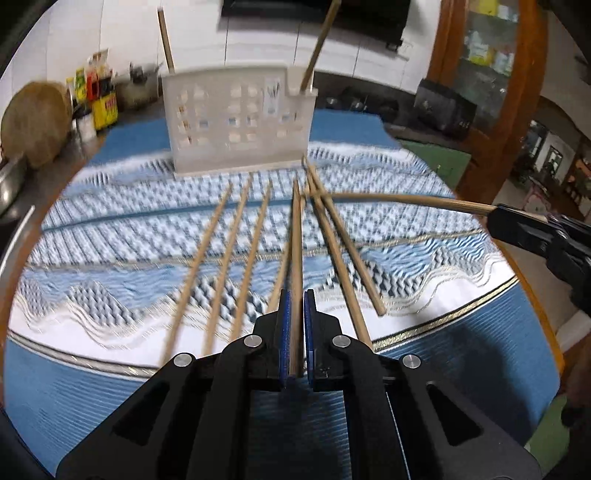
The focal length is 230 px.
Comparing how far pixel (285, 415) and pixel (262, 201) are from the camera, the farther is pixel (262, 201).
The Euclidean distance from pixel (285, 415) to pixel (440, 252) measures 0.230 m.
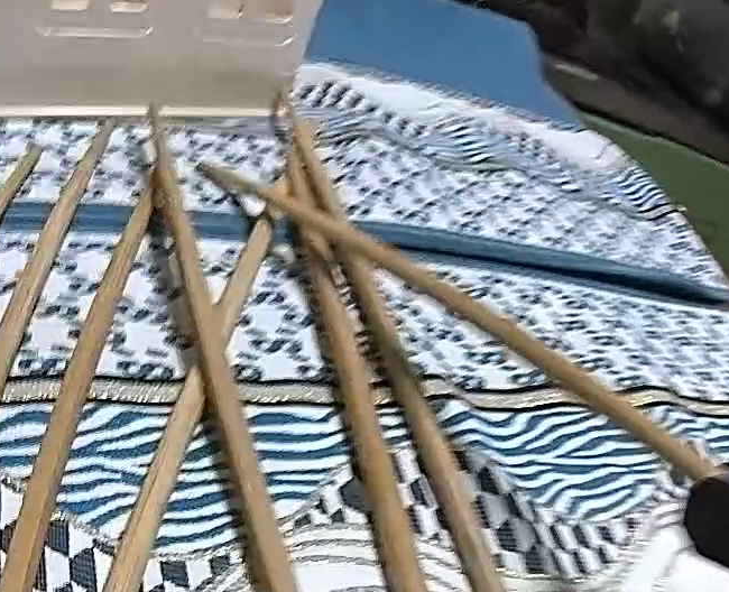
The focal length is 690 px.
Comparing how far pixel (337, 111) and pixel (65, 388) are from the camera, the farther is pixel (337, 111).
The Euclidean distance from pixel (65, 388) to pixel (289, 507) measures 0.061 m.
